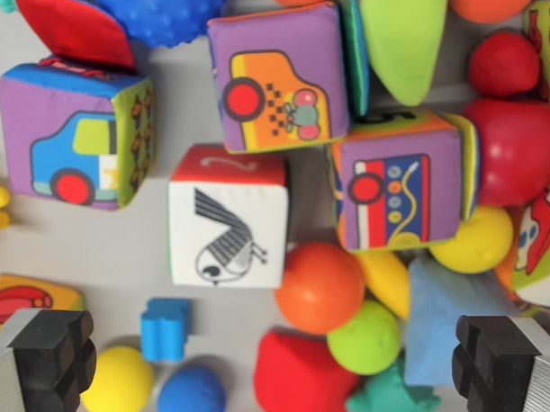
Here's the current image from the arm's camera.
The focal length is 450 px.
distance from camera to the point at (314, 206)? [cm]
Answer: Roughly 37.7 centimetres.
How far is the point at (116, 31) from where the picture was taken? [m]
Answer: Roughly 0.272 metres.
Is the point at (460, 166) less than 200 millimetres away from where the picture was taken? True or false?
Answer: False.
